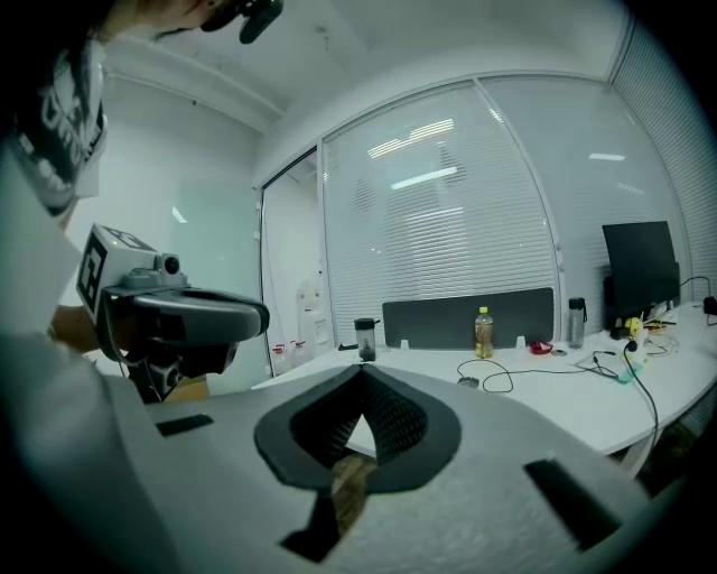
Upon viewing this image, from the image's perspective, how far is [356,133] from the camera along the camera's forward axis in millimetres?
1010

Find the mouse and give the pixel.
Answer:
[468,382]

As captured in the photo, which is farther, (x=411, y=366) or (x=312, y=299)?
(x=312, y=299)

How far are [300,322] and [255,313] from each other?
91.32 inches

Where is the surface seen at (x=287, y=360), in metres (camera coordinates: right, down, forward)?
(-0.859, 0.912, 1.791)

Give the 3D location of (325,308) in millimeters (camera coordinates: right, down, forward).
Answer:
(-231, 172, 1091)

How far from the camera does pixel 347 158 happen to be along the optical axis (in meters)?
1.043

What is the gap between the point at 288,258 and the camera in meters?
2.200

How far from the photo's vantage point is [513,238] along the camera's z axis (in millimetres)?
596

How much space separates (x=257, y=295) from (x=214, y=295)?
172.4cm

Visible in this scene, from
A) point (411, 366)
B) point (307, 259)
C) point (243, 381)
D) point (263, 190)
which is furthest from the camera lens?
point (307, 259)

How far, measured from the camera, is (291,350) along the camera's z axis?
1885 mm

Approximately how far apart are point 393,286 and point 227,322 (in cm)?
83.7

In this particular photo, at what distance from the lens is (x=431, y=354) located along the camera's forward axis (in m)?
0.706

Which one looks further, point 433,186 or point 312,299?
point 312,299

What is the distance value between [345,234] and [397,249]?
0.352m

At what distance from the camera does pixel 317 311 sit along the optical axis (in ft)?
7.669

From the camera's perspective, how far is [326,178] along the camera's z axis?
1.131 metres
